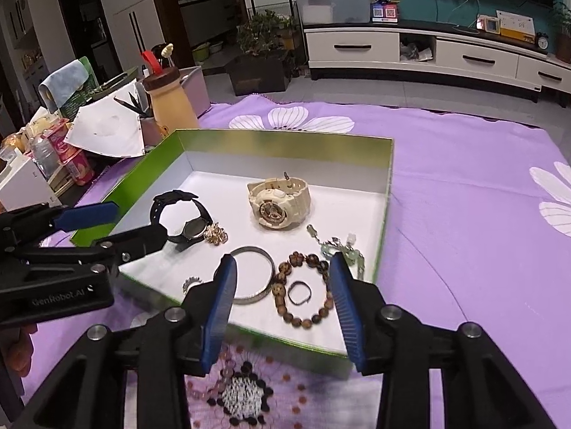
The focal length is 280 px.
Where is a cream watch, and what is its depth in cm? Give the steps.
Location: (280, 201)
Edges: (253, 210), (308, 192)
Apparent span = √((308 - 253)² + (210 - 192)²) = 58 px
Real span ≈ 5.9 cm
Distance = focal length × real span / apparent span = 280 × 5.9 / 58 = 28.5 cm
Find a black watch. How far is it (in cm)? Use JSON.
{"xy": [194, 228], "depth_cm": 30.0}
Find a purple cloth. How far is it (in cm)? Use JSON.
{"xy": [470, 248], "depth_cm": 22.6}
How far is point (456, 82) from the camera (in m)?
1.47
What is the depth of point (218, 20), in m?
3.07
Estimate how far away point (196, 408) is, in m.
0.16
